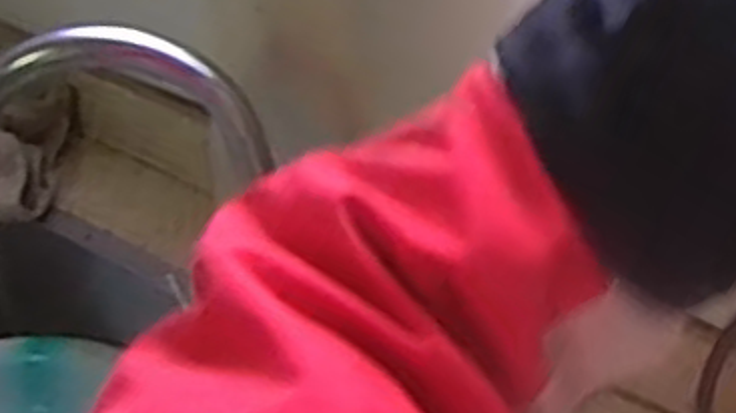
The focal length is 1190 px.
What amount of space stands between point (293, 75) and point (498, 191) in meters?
0.583

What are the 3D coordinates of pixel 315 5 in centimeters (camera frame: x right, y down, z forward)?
(-3.7, -14.3, 84.5)

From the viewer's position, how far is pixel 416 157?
0.320 metres

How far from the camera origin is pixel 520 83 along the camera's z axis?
0.318m

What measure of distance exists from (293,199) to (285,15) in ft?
1.780

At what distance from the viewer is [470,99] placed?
32.4 centimetres

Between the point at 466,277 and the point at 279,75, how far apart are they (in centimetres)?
60.2

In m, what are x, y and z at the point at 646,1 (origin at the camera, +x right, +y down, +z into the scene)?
(0.071, -0.052, 0.296)

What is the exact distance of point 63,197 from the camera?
41.66 inches

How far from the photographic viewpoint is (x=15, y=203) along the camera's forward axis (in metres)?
1.053

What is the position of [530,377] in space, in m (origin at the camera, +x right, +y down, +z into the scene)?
(0.043, 0.045, 0.313)

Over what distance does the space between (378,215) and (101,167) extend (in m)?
0.851

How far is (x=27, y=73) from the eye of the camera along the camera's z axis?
2.270ft

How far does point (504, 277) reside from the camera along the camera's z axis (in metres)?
0.300

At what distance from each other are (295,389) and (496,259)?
66 mm

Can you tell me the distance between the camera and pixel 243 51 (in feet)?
2.942

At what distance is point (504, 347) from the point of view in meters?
0.308
